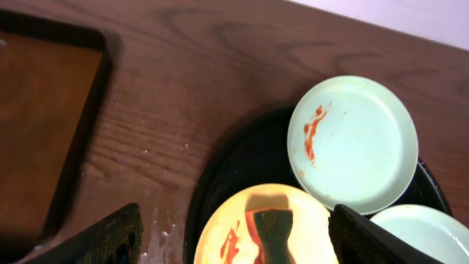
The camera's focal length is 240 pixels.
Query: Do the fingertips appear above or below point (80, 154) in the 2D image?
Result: Below.
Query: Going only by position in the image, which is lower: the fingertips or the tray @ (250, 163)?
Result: The fingertips.
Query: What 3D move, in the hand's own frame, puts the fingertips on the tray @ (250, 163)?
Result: Right by 19 mm, down by 107 mm, forward by 199 mm.
